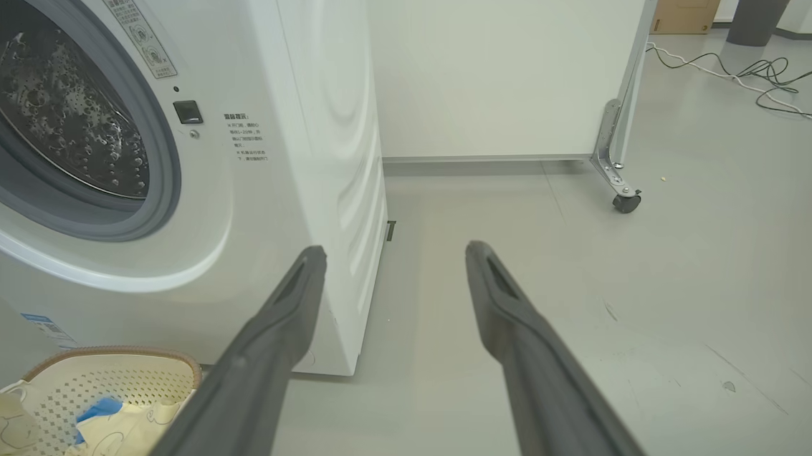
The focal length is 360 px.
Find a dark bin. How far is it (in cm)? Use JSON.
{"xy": [760, 12], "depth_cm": 190.5}
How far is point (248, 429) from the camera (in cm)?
6.0
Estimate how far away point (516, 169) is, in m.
1.09
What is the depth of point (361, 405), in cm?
55.9
